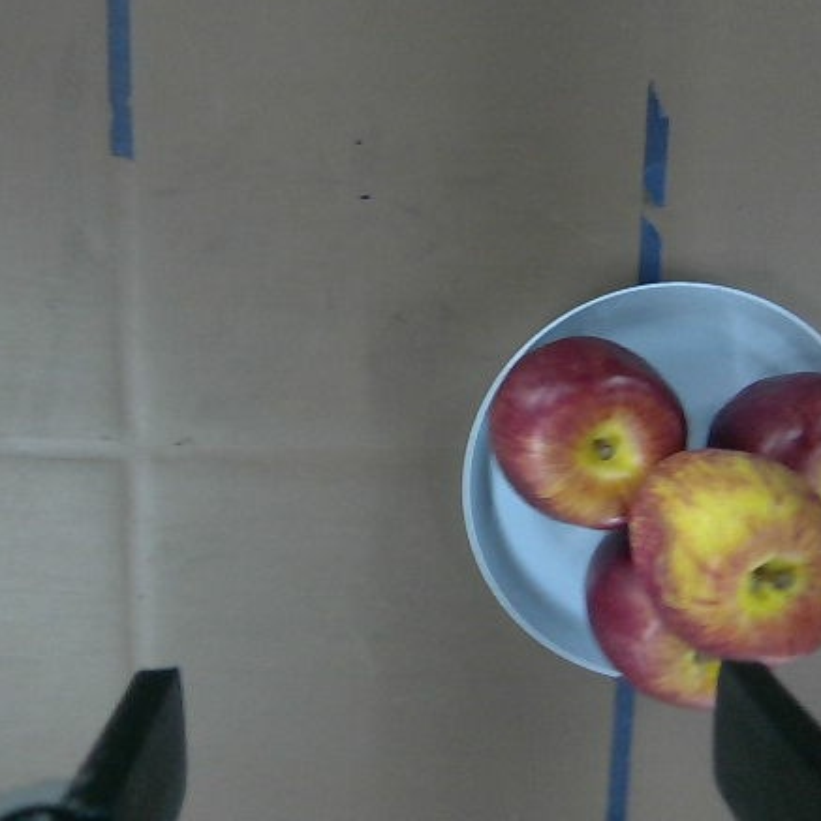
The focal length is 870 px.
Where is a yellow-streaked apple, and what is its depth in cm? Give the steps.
Location: (583, 416)
Edges: (525, 498), (638, 355)
Span in the image = sqrt((638 - 525)^2 + (498 - 355)^2) = 182 px
Real span ≈ 7.0 cm
Depth = focal length * real span / span in the image = 870 * 7.0 / 182 = 33.5 cm
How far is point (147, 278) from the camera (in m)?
0.394
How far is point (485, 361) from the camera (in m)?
0.396
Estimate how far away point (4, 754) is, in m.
0.430
